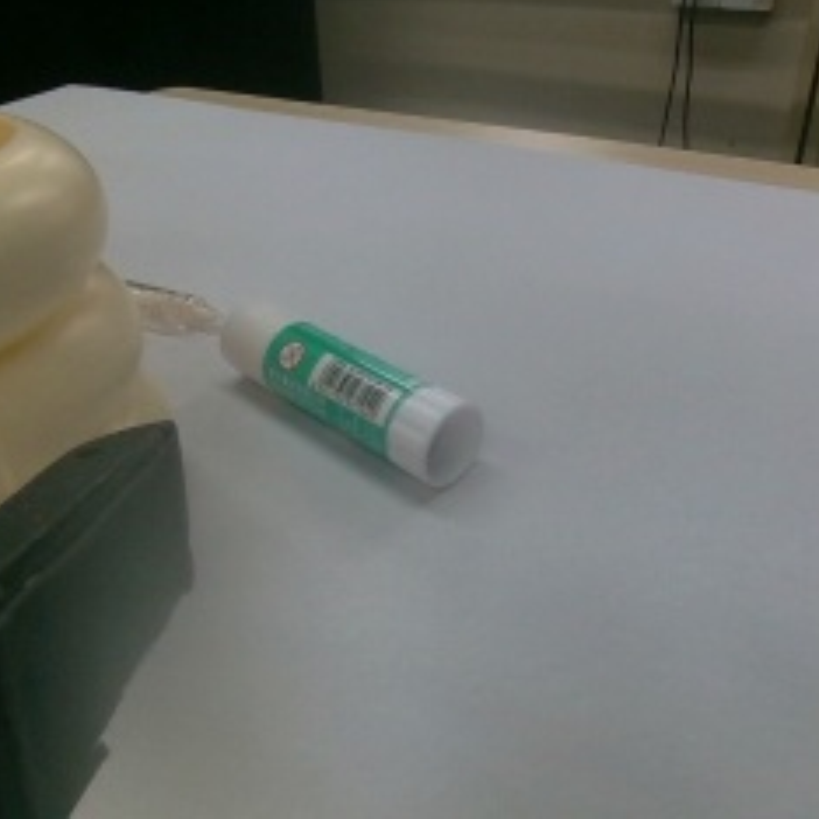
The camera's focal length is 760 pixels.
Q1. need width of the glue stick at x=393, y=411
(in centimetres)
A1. 2.2

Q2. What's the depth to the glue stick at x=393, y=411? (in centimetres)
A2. 20.5

